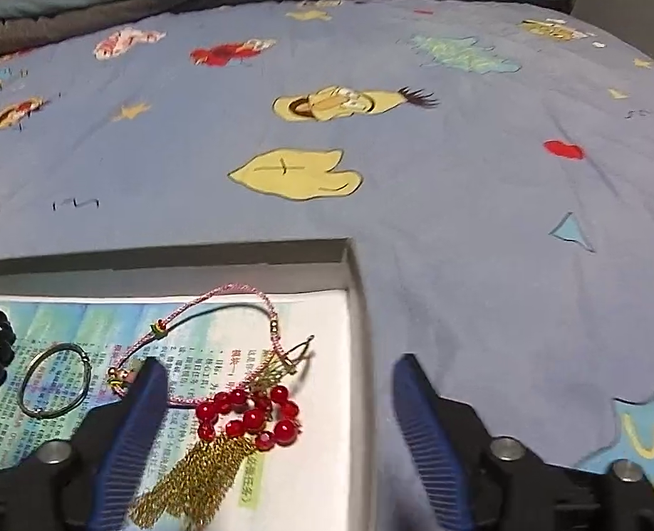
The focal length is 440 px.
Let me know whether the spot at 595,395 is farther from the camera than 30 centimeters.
Nope
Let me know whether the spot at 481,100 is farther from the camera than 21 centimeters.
Yep
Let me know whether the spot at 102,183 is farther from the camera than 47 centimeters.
Nope
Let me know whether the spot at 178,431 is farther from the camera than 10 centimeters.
Yep
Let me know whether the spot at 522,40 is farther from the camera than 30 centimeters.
Yep
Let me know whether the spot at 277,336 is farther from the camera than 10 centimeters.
Yep
